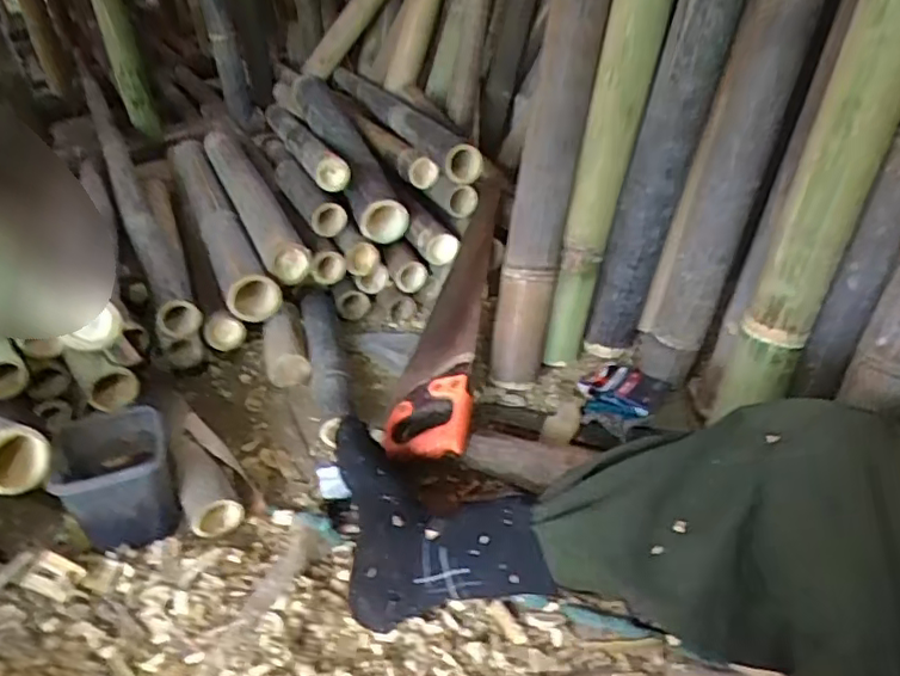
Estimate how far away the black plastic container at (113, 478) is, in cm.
77.4
